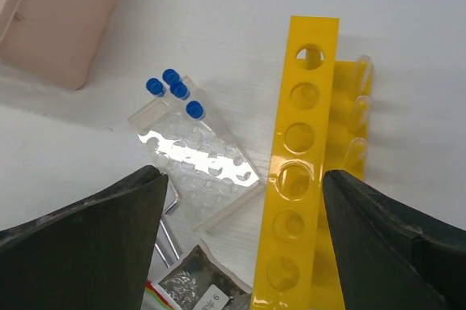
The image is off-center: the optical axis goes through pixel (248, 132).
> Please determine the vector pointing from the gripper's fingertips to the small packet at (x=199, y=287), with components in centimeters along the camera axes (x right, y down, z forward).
-4.1, 12.2, 16.4
